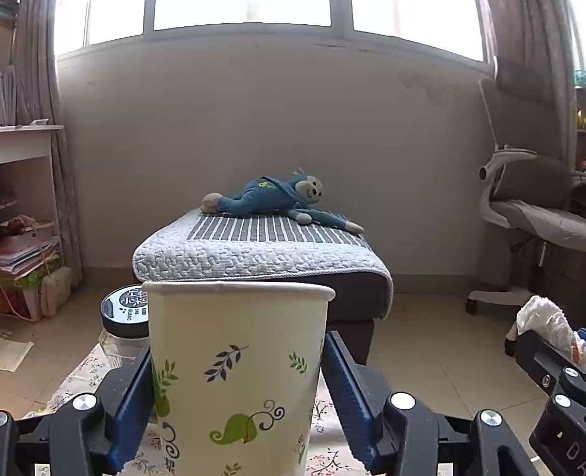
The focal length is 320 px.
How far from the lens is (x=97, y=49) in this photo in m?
0.981

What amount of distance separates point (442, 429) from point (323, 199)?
1191mm

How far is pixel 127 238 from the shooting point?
1.214m

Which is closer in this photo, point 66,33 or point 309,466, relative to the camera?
point 309,466

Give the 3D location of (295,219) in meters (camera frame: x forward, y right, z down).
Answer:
(0.887, 0.007, -0.051)

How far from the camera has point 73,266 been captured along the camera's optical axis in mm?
1121

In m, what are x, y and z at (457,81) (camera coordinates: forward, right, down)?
(1.137, 0.736, -0.680)

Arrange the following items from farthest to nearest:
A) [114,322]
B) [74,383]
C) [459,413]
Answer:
[459,413], [74,383], [114,322]

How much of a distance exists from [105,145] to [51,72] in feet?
1.339

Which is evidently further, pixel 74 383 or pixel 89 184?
pixel 89 184

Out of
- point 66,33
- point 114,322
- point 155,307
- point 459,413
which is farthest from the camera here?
point 66,33

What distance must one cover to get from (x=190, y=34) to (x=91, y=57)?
43.9 cm

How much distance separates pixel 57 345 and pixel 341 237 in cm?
95.4

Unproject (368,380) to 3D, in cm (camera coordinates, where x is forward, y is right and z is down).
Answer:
(8.8, 2.4, 4.2)

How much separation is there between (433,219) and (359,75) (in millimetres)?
664

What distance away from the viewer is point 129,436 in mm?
63

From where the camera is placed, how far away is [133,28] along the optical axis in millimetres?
1010

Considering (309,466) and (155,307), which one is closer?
(155,307)

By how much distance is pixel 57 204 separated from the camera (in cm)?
104.5

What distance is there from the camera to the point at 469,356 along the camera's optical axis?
0.916 m

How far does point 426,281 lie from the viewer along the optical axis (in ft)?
4.461

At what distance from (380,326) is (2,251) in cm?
139.1

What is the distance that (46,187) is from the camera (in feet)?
3.258
